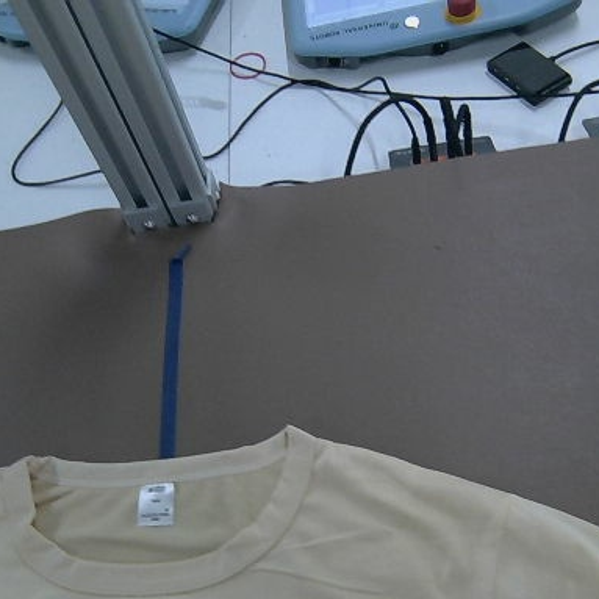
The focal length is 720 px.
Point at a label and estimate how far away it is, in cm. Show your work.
Position in the image: (155, 504)
Edge pixels: (156, 485), (156, 526)
Size in pixels = 526 − 485 = 41 px
True size ≈ 2.4 cm
Depth = focal length × true size / size in pixels = 720 × 2.4 / 41 = 42.1 cm
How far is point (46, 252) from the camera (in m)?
0.545
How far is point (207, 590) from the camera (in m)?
0.397
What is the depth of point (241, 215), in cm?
53.1
